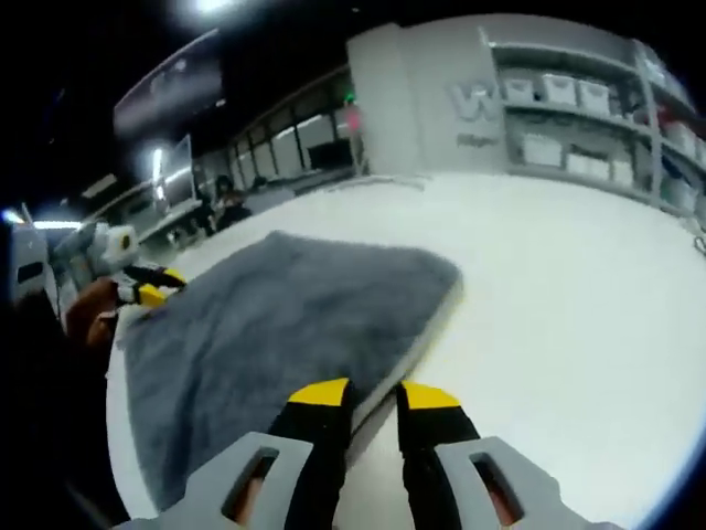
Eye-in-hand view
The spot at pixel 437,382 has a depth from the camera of 12 centimeters.
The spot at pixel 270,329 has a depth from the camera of 17 centimeters.
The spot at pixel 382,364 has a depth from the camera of 13 centimeters.
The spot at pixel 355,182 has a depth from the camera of 97 centimeters.
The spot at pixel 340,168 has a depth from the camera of 253 centimeters.
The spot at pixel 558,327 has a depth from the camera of 13 centimeters.
